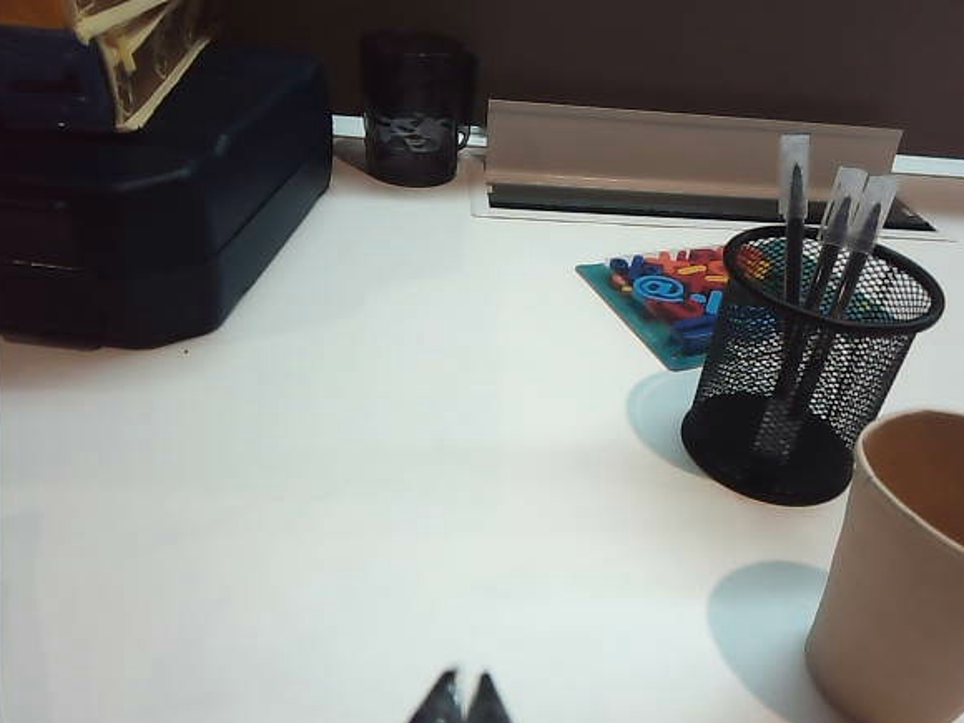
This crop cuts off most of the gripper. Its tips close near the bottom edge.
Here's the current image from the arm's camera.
How far is the tan paper cup at <933, 574> beyond where the jaws currently end, along the gripper axis? Roughly is fine. Answer: 10 cm
After going 20 cm forward, am I still short of the dark case at <152, 200>? Answer: yep
how much to nudge the hand left or right for the dark case at <152, 200>
Roughly is fine. Answer: left: 17 cm
What's the depth to the pen container at <815, 374>? Roughly is fine. Answer: 30 cm
What is the lateral distance, with direction, from the gripper tips to the pen container at <815, 374>? Roughly is fine. Answer: right: 12 cm
